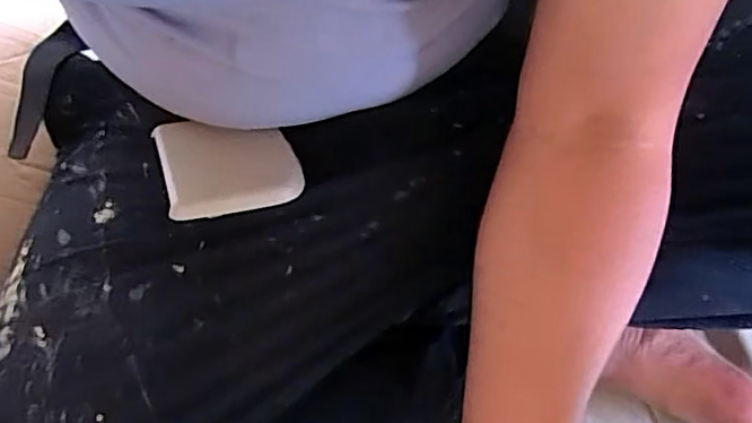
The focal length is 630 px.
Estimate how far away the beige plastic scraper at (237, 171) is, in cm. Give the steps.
Opposite edges: (162, 171), (302, 171)
Real size ≈ 9.0 cm
Size in the image = 302 - 162 = 140 px
Depth = focal length · real size / size in the image = 630 · 9.0 / 140 = 40.5 cm
